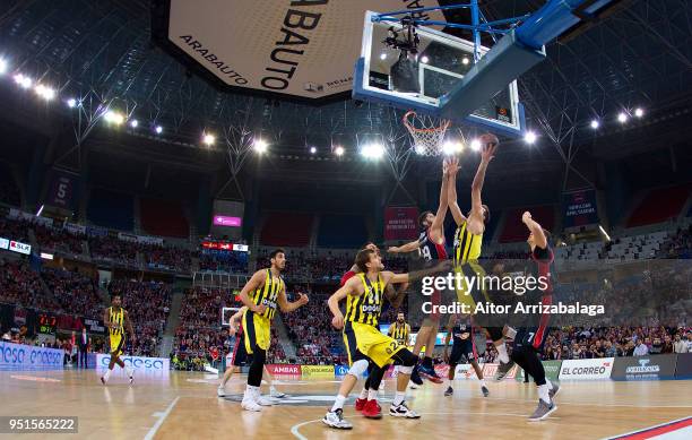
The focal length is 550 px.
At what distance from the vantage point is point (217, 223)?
4566cm

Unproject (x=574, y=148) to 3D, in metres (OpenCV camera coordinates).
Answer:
(17.10, -5.32, 41.38)

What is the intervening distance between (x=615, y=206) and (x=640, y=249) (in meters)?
5.06

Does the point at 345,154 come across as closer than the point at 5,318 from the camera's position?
No

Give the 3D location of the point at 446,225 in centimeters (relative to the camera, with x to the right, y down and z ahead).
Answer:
(869, 49, 4809)

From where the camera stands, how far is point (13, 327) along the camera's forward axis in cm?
3038

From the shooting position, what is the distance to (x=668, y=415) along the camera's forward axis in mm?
6309

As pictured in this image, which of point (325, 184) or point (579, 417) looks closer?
point (579, 417)

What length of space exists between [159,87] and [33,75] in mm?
7264

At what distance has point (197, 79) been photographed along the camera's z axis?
35.0m

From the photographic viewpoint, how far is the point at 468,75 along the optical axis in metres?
10.5

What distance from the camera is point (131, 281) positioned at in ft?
138

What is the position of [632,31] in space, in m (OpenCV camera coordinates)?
(15.47, -10.19, 29.89)

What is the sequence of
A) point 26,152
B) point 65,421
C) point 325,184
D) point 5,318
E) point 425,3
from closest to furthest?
1. point 65,421
2. point 425,3
3. point 5,318
4. point 26,152
5. point 325,184

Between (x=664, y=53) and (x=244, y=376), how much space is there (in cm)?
2869

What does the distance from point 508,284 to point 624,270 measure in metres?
32.1

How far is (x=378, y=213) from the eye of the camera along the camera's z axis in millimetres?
47344

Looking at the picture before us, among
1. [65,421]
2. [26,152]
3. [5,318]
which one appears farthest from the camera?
[26,152]

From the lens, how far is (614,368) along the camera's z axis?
2167 centimetres

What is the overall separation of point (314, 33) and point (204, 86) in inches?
712

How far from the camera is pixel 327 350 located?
38.7 meters

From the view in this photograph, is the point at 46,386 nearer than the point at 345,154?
Yes

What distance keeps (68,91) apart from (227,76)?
18.9 metres
